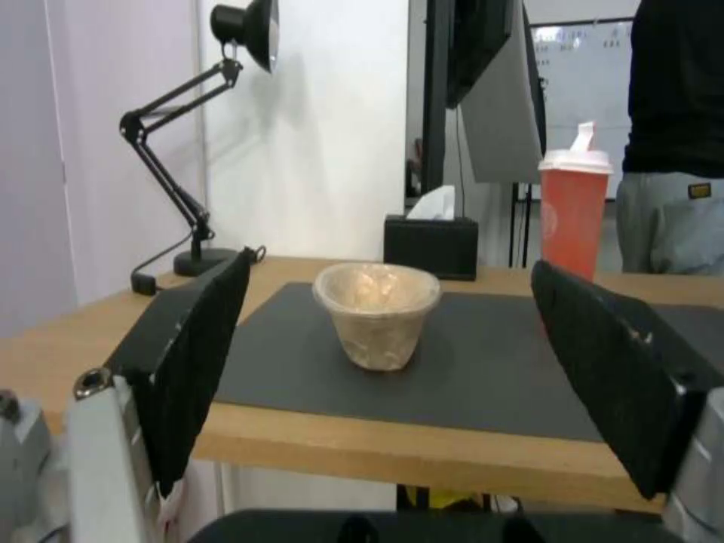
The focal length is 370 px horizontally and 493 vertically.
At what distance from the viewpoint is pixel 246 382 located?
1.307ft

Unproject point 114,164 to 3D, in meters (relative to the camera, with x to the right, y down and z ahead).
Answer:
(-0.659, -0.217, 0.970)

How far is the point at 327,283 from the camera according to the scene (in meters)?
0.457

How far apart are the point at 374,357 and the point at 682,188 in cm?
112.6

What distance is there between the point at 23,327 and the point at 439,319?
0.999 metres

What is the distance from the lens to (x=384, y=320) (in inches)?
14.10

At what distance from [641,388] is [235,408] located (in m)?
0.345

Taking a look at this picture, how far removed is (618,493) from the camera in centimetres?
28.2

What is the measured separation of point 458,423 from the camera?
1.111 ft

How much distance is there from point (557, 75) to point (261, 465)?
108.77 inches

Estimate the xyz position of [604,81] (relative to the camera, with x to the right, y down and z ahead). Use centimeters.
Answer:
(161.8, -95.4, 239.2)

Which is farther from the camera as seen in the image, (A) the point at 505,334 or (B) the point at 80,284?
(B) the point at 80,284

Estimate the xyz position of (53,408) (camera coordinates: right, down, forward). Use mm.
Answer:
(-304, 101, 357)

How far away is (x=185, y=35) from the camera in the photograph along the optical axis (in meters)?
0.908

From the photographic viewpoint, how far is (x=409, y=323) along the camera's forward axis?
37.9cm

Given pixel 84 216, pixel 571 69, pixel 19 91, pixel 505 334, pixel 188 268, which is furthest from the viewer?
pixel 571 69

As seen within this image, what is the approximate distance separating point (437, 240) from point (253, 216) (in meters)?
0.506

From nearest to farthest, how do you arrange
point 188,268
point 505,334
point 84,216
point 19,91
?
point 505,334
point 188,268
point 19,91
point 84,216

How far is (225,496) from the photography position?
3.540ft

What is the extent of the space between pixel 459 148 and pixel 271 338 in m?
2.470

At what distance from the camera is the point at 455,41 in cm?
98.4
